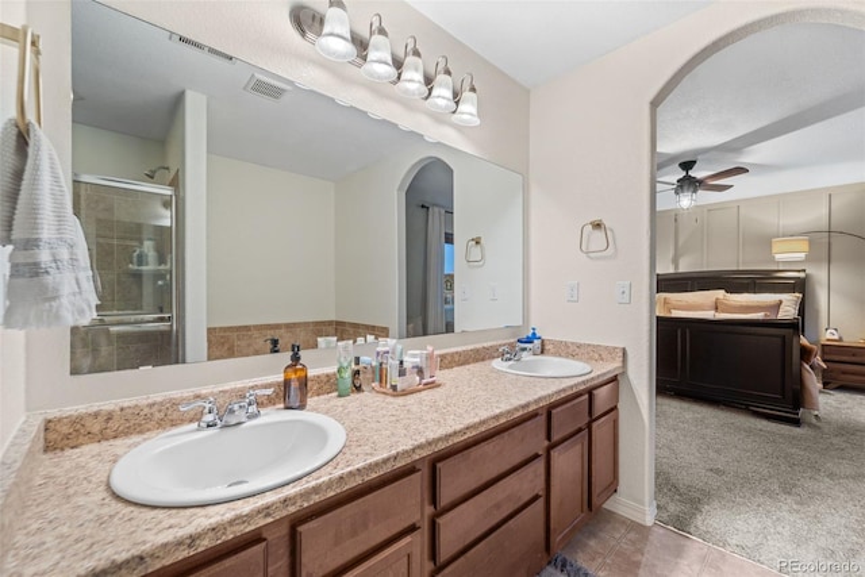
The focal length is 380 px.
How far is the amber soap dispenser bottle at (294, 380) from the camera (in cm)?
121.1
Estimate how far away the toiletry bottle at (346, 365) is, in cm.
138.4
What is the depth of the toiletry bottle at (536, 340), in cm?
224.2
